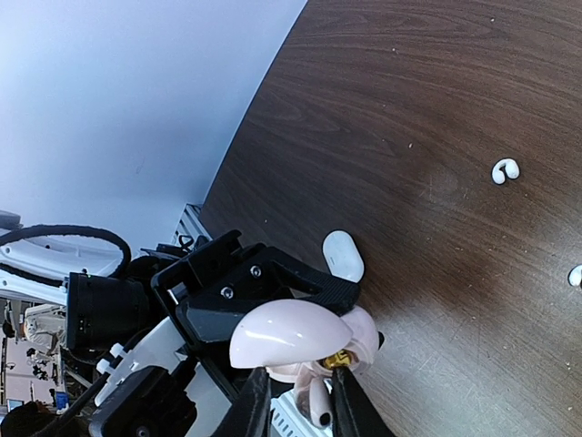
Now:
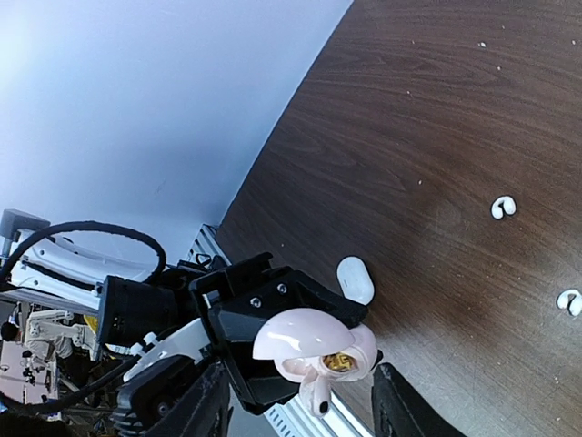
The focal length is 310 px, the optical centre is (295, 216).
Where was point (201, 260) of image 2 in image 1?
[184, 242]
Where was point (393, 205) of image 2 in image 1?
[381, 172]
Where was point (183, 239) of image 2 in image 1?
[166, 221]
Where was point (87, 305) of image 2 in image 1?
[59, 302]
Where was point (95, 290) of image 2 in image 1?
[63, 286]
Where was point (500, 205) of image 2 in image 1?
[501, 168]
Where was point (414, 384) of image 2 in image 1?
[411, 370]
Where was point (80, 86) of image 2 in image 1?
[47, 71]
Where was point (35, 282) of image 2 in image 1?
[4, 282]
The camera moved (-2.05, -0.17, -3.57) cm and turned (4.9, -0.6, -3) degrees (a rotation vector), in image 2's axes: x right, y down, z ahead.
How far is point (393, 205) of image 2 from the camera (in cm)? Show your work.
Same point in image 1: (381, 172)
Lens distortion: small
Without the rotation = (381, 172) rotated by (-4.9, 0.6, 3) degrees = (385, 203)
Shift in x = 385 - 393 = -8 px, too small to triangulate
Depth by eye: about 38.8 cm
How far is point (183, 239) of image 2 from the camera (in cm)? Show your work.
Same point in image 1: (166, 221)
Lens distortion: too large to triangulate
Depth by eye: about 68.9 cm
